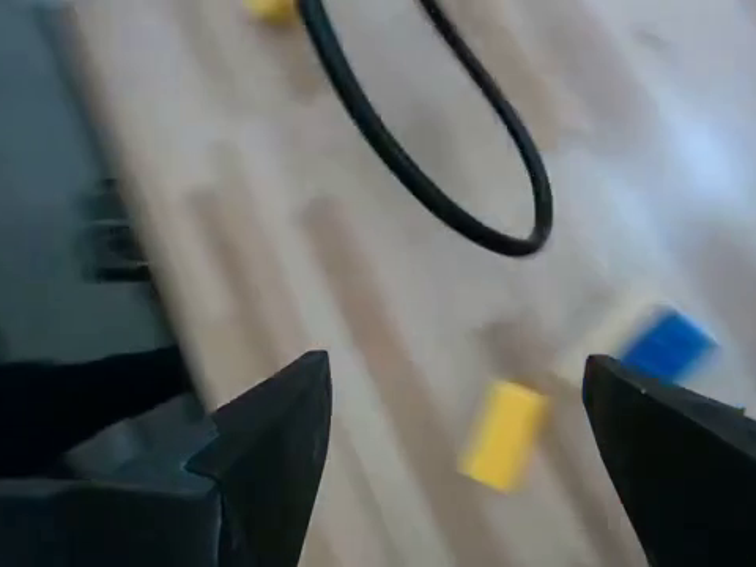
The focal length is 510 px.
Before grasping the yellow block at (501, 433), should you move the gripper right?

yes

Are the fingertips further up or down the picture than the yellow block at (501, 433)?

In the picture, the fingertips appear further up.

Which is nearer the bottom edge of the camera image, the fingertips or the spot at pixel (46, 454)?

The spot at pixel (46, 454) is nearer the bottom of the camera image than the fingertips.

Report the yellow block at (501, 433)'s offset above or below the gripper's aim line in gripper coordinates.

The TCP, moving up or down in gripper coordinates to center on the yellow block at (501, 433), needs to go 5.4 in down.

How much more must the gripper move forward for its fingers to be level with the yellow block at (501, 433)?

The approach depth from the fingertips to the yellow block at (501, 433) is about 6.5 in.

